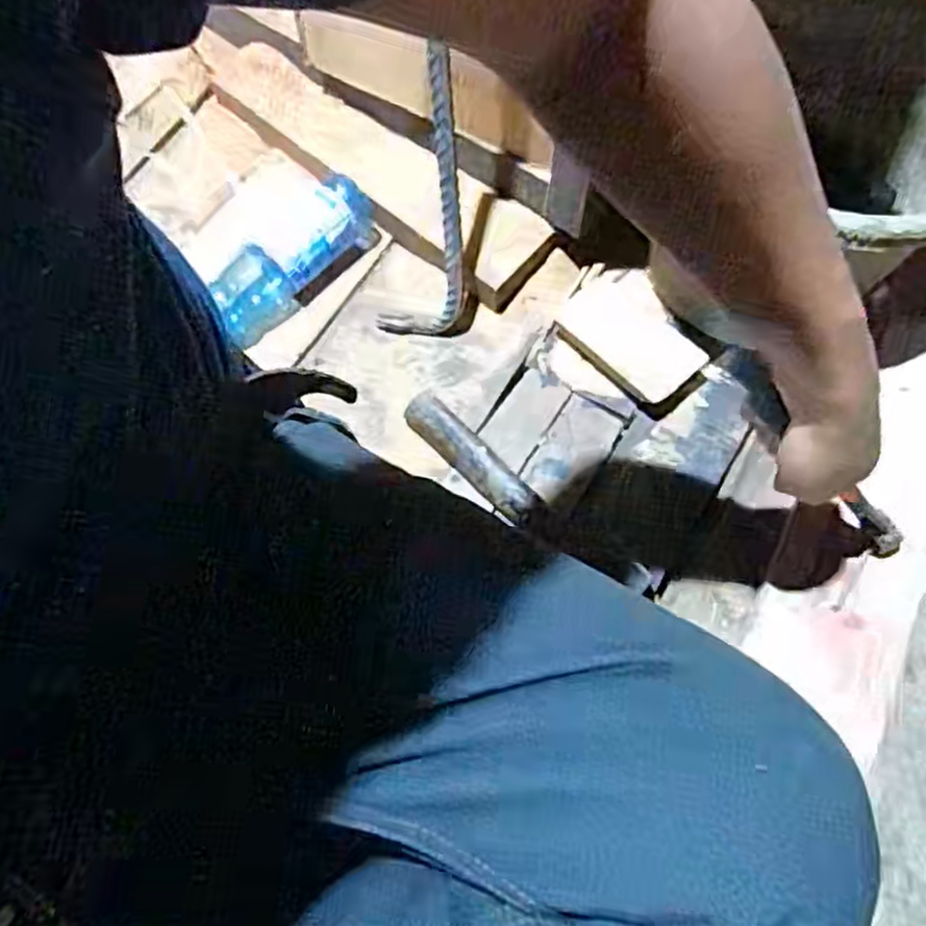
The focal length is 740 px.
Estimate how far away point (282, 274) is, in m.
0.675
